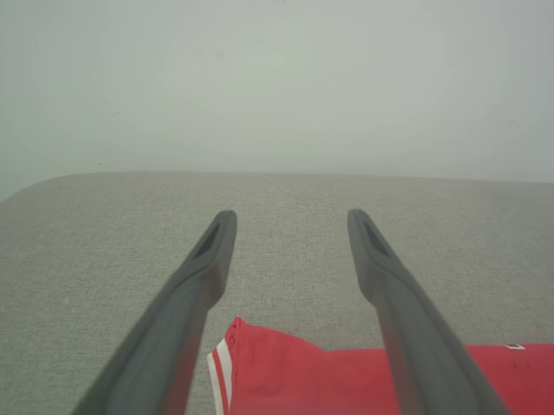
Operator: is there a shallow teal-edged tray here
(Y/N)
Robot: N
Operator: Need depth of the garment at 309,374 from the camera. (Unit: mm)
If something is missing from the image, reply 'None'.
Robot: 187 millimetres
Operator: How far away from the viewer does the spot at 217,91 sit? (Unit: mm)
Robot: 567 millimetres
